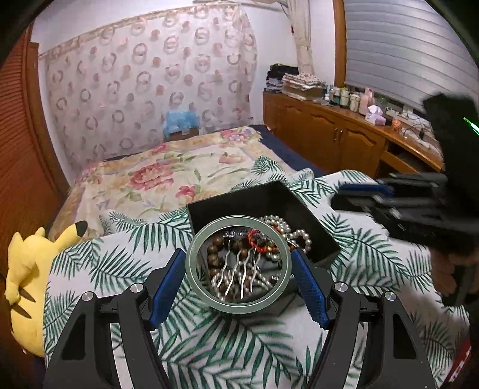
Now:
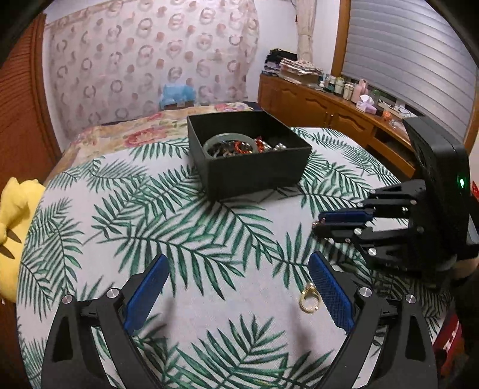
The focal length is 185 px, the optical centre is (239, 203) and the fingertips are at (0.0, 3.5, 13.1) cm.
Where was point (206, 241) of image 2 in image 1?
[226, 365]
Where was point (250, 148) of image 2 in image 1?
[266, 240]
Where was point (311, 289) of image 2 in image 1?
out of view
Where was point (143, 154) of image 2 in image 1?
[144, 242]
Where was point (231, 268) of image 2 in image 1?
[252, 388]
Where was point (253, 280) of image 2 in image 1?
out of view
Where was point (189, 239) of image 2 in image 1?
[209, 363]
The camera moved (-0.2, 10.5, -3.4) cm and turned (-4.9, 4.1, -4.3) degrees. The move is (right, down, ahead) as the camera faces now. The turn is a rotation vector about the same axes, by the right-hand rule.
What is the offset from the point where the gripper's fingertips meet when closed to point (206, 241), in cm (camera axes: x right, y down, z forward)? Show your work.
Same point in image 1: (226, 365)
Lens distortion: too large to triangulate
Depth ≈ 16.9 cm
Right of the camera ≈ -3.1 cm
Down from the camera ≈ 3.6 cm
From the fingertips = (right, down, depth) − fingertips = (-3.1, 3.6, 16.9) − (0.0, 3.5, 13.1) = (-3.1, 0.1, 3.8) cm
Would closing now pinch that exact spot? no
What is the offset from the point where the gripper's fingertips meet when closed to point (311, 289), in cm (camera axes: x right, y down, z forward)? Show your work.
Same point in image 1: out of view, so can't triangulate
Depth ≈ 14.0 cm
Right of the camera ≈ 6.3 cm
Down from the camera ≈ 7.5 cm
From the fingertips = (right, down, depth) − fingertips = (6.3, 7.5, 14.0) − (0.0, 3.5, 13.1) = (6.3, 4.0, 0.9) cm
Would closing now pinch that exact spot? no
